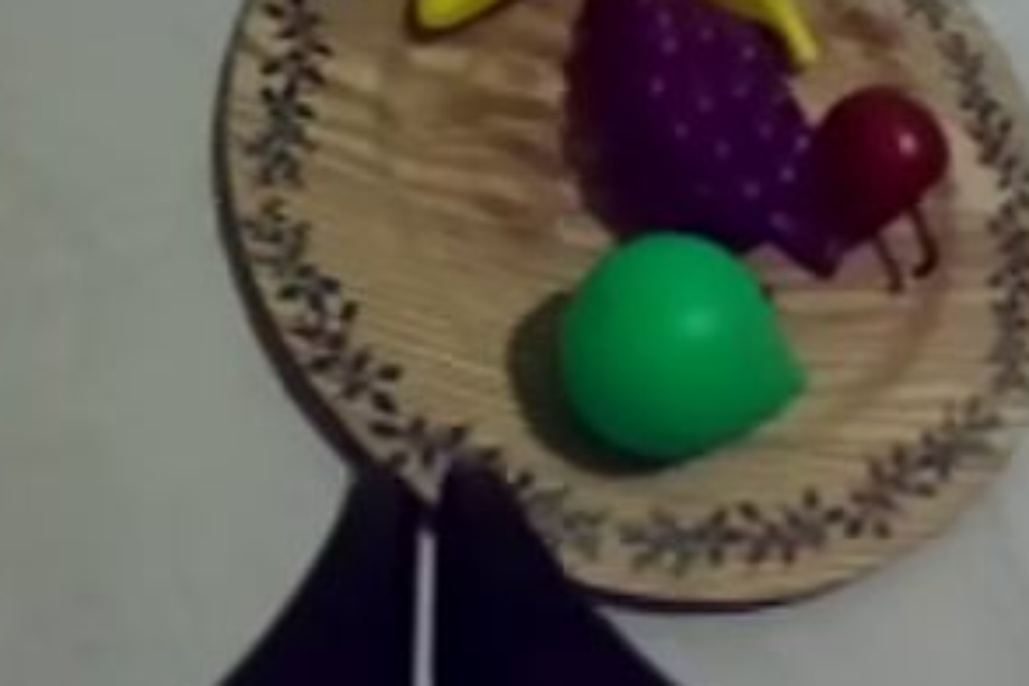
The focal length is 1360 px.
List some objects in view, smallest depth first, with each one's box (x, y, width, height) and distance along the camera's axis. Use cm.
1. green toy fruit: [560, 234, 245, 228]; 39.7 cm
2. red toy cherry: [812, 88, 136, 202]; 46.0 cm

